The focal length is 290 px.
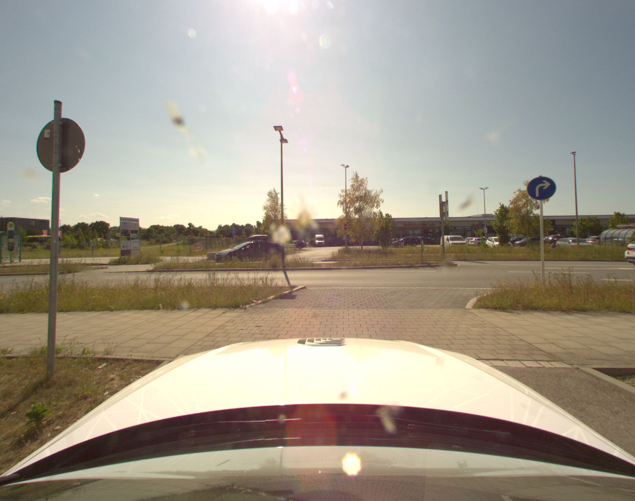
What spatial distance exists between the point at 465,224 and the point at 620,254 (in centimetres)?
6595

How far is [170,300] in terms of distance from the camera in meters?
6.96

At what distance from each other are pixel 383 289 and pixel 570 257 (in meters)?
17.6

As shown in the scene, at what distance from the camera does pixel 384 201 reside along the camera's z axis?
29083mm

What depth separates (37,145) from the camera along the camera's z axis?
310cm

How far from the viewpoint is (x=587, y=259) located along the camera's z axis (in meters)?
18.3

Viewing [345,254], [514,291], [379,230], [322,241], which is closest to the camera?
[514,291]

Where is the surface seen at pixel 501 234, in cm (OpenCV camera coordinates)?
(2009, -175, 3161)

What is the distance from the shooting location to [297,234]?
243 feet

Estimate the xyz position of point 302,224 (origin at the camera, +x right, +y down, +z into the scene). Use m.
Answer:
(-3.76, -6.65, 73.98)

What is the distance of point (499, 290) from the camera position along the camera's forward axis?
6775mm

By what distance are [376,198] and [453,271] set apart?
16.9 m

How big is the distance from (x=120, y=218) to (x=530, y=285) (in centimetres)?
2493

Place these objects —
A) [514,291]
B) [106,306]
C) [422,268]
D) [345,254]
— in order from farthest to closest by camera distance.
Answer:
[345,254] → [422,268] → [106,306] → [514,291]

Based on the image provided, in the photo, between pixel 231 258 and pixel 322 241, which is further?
pixel 322 241

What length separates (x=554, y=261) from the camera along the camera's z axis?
17718mm

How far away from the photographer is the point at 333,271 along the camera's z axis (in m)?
13.2

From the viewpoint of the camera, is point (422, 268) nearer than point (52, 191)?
No

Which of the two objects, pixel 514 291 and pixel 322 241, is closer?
pixel 514 291

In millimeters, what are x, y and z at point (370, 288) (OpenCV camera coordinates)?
(1634, 1129, 9004)

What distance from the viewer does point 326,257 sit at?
2275 cm

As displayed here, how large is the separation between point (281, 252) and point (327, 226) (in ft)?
191

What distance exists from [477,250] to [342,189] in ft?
43.8
